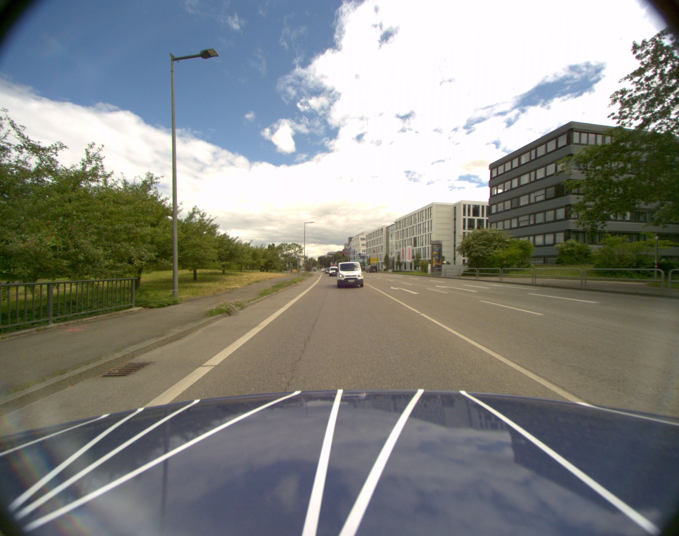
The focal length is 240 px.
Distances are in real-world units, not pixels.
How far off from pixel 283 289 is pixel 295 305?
23.7 ft

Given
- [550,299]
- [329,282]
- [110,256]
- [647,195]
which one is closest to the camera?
[110,256]

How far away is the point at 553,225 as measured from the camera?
3383cm

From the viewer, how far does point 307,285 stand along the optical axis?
22.8 m

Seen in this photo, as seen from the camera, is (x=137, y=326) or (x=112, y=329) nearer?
(x=112, y=329)

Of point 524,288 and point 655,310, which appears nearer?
point 655,310

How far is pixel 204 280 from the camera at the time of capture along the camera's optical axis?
2381cm

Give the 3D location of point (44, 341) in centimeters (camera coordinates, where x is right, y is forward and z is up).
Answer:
(-630, 507, -152)

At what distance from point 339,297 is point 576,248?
31435mm

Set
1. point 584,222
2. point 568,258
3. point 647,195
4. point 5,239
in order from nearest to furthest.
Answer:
1. point 5,239
2. point 647,195
3. point 584,222
4. point 568,258

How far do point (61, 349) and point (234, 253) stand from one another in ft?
62.2

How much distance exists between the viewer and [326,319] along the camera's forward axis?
7.81 metres

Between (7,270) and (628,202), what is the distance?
1006 inches

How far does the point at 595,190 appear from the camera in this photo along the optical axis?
44.1ft

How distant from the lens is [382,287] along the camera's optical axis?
18.5 metres

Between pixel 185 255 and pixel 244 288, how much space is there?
19.6 ft

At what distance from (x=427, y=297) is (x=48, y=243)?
13564 millimetres

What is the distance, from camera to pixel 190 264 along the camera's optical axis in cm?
1418

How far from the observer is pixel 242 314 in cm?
909

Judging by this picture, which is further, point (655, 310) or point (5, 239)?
point (655, 310)

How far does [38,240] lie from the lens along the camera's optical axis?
5.89 metres

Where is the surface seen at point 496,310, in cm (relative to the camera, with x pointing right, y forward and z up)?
(550, 842, -141)

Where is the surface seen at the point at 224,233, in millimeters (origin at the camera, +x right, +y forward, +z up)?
(-10803, 22229, 3507)
